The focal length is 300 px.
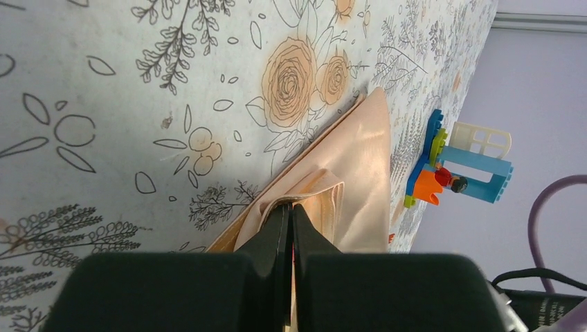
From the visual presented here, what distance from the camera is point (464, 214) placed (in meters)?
0.78

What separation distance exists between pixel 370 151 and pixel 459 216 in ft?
2.31

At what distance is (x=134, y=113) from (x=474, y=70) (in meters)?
0.82

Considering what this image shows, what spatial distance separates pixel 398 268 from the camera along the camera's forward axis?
3.3cm

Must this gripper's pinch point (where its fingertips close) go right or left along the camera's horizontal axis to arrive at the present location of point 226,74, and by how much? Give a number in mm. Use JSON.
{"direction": "left", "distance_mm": 21}

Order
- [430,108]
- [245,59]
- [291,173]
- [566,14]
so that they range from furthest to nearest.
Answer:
[566,14] > [430,108] > [291,173] > [245,59]

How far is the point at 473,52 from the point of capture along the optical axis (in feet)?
1.95

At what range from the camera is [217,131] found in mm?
105

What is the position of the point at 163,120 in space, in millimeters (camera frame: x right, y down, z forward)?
(-38, -14, 86)

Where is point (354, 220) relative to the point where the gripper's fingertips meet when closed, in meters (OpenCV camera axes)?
(0.047, 0.020, 0.073)

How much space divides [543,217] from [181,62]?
887 mm

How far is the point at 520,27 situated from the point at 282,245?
0.90 m

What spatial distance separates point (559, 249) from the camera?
0.69 m

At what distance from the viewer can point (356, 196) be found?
21.6 cm

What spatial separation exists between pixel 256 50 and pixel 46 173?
2.90 inches

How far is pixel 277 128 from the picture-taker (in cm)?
13.3

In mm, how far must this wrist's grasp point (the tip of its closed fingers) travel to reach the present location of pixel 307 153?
32

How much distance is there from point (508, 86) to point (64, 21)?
2.961ft

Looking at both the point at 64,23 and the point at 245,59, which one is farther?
the point at 245,59

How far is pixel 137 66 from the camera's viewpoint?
75 millimetres

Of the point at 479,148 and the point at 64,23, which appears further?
the point at 479,148

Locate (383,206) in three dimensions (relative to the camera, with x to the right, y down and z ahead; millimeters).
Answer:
(73, 31, 247)

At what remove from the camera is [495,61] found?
74.5 cm

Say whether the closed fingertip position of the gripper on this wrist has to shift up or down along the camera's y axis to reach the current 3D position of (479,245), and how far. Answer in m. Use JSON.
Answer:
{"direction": "down", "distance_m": 0.179}

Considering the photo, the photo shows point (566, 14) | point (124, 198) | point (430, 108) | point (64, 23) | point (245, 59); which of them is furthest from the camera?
point (566, 14)

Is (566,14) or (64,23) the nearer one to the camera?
(64,23)

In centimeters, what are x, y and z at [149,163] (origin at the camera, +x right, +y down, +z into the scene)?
(-4.3, -0.2, 8.7)
